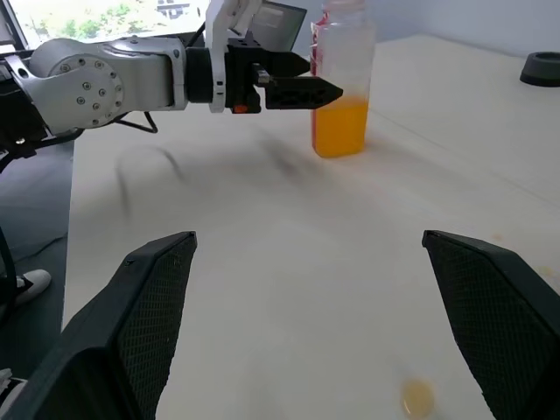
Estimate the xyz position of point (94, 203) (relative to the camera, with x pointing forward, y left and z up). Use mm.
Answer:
(329, 173, 7)

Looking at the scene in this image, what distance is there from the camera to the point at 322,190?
1.072 feet

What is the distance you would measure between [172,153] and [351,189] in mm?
214

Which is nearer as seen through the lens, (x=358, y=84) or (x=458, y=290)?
(x=458, y=290)

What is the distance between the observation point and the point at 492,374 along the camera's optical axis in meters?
0.07

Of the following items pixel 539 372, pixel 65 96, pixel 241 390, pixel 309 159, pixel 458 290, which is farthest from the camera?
pixel 309 159

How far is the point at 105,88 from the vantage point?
0.889 ft

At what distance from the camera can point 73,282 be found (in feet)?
0.84

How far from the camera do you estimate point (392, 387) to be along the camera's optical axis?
180mm

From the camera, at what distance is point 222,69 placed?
0.29 metres

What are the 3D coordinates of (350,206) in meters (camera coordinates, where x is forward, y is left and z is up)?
(0.306, -0.068, 0.003)

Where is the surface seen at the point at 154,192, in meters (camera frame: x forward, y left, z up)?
(0.336, 0.117, 0.017)

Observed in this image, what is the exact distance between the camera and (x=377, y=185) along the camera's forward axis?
331 mm

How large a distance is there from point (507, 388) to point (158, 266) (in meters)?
0.07

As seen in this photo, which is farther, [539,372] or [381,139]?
[381,139]

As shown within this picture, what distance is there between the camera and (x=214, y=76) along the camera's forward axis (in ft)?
0.96

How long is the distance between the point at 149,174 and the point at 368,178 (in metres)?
0.23

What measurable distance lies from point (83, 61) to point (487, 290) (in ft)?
0.97

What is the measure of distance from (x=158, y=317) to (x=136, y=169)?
1.110 feet

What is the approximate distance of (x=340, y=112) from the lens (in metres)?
0.35

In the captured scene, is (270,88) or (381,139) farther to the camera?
(381,139)

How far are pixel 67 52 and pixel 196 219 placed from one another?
0.16m

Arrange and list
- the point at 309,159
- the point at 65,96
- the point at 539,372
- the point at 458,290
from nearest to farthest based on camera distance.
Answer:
1. the point at 539,372
2. the point at 458,290
3. the point at 65,96
4. the point at 309,159
